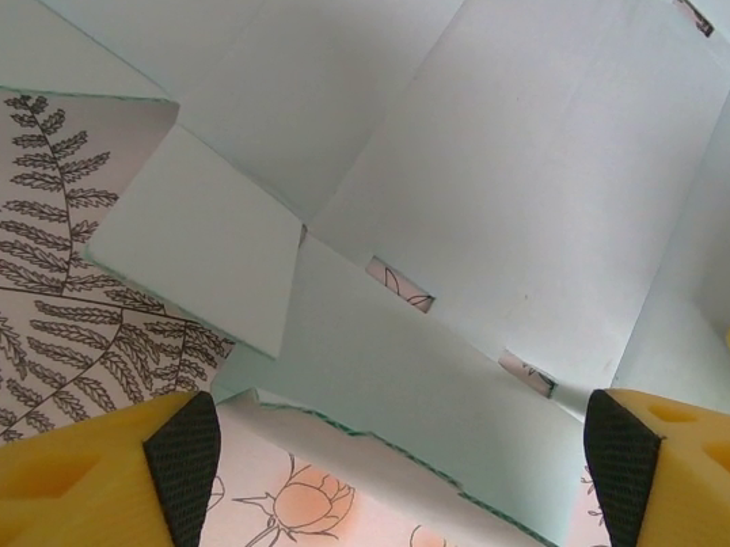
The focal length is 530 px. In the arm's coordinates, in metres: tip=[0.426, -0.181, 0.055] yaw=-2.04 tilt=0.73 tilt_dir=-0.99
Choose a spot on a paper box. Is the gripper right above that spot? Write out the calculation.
Paper box: at (497, 98)
Where the gripper would land: (343, 391)
Offset right in the image ≈ 0.047 m
Offset up in the image ≈ 0.079 m
Image right, in the arm's axes = (cos(yaw), sin(yaw)) = (cos(-2.04), sin(-2.04)) = (-0.452, -0.892)
Image up, in the arm's axes = (-sin(yaw), cos(yaw)) = (0.892, -0.452)
Move = offset right × image right + offset up × image up = 0.047 × (-0.452, -0.892) + 0.079 × (0.892, -0.452) = (0.049, -0.078) m
Target = tip + move = (0.426, -0.181) + (0.049, -0.078) = (0.475, -0.259) m
Distance to move = √(0.049² + (-0.078)²) = 0.092 m
Lined up (within 0.02 m)? 0.092 ≥ 0.02, so no
